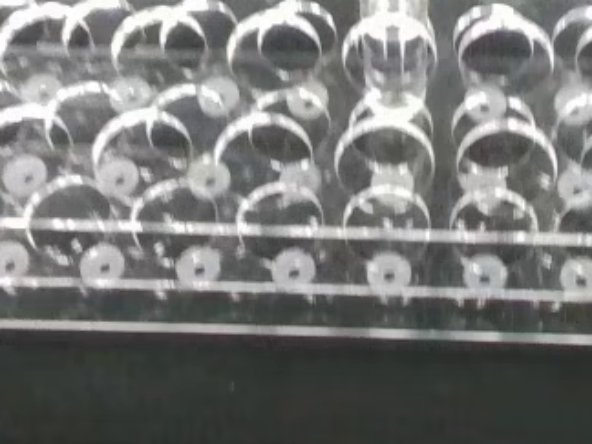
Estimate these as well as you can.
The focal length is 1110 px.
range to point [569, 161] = 0.254 m.
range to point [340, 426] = 0.270 m.
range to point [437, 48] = 0.249 m.
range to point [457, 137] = 0.253 m.
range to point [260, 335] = 0.279 m.
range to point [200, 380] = 0.277 m.
